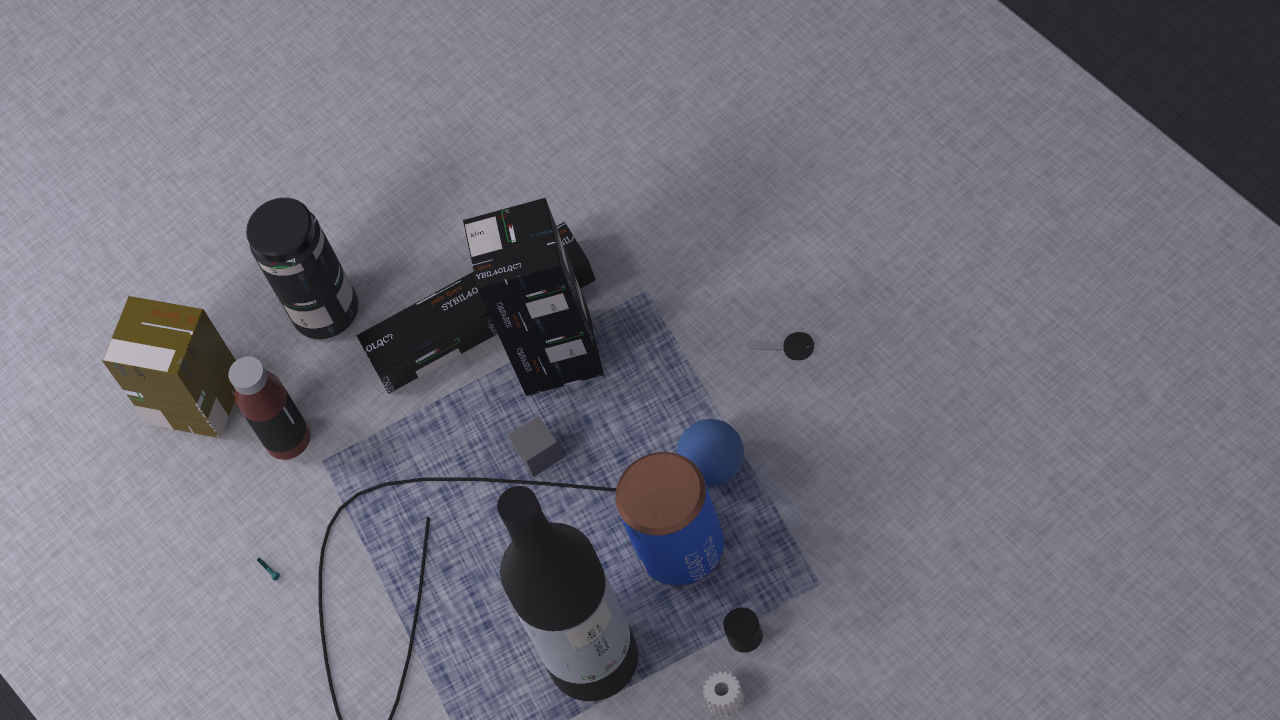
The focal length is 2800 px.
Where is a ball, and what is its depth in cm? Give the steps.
Pixel: (713, 450)
Edges: (690, 425), (735, 473)
Size in pixels = √((735 − 690)² + (473 − 425)²) = 66 px
Real size ≈ 5.5 cm
Distance from the camera = focal length × real size ÷ size in pixels = 2800 × 5.5 ÷ 66 = 233.3 cm
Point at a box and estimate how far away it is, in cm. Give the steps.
Pixel: (533, 296)
Edges: (489, 314), (576, 281)
Size in pixels = √((576 − 489)² + (314 − 281)²) = 93 px
Real size ≈ 7.7 cm
Distance from the camera = focal length × real size ÷ size in pixels = 2800 × 7.7 ÷ 93 = 231.8 cm
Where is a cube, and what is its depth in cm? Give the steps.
Pixel: (536, 446)
Edges: (523, 425), (549, 466)
Size in pixels = √((549 − 523)² + (466 − 425)²) = 49 px
Real size ≈ 4.2 cm
Distance from the camera = focal length × real size ÷ size in pixels = 2800 × 4.2 ÷ 49 = 240.0 cm
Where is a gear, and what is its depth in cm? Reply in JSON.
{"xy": [719, 688], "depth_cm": 226.8}
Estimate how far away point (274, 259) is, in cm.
237.9
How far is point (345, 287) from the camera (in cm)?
246.8
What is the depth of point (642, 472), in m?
2.26
